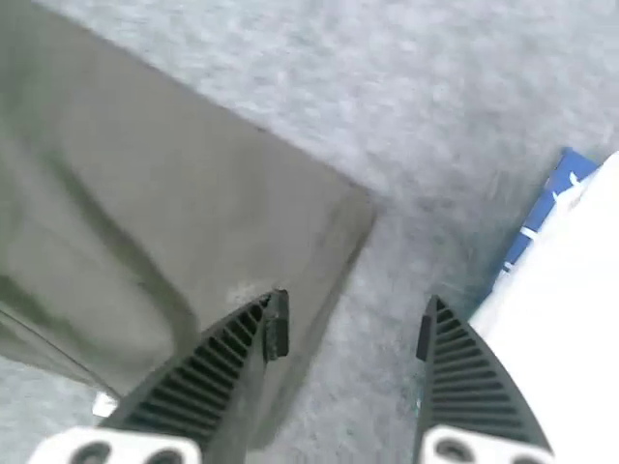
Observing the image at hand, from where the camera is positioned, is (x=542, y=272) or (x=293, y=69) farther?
(x=293, y=69)

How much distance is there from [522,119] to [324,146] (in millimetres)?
121

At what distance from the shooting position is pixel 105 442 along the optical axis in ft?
0.232

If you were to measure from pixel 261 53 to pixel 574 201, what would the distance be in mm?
179

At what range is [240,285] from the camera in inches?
9.17

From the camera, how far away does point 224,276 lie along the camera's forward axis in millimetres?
232

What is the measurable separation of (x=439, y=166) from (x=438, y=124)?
0.024m

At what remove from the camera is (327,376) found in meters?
0.241

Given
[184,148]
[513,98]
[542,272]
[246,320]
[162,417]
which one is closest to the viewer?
[162,417]

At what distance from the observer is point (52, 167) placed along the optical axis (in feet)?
0.713

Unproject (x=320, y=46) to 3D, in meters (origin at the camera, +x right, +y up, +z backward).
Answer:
(0.001, 0.102, -0.239)

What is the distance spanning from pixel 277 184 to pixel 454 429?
6.95 inches

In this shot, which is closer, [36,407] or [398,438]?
[36,407]

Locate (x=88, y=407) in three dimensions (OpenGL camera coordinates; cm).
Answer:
(-11.6, -8.8, -22.1)

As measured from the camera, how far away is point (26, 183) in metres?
0.215

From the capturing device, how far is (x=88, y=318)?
22.0 cm

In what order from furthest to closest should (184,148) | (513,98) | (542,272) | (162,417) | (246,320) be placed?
(513,98) → (184,148) → (542,272) → (246,320) → (162,417)

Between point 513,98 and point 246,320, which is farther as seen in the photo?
point 513,98

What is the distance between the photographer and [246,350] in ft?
0.348

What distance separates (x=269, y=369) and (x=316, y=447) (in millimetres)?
51

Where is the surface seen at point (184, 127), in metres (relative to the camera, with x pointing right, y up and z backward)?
(-0.070, 0.055, -0.228)

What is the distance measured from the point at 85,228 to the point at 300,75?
5.39 inches

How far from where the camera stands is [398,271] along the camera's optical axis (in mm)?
247
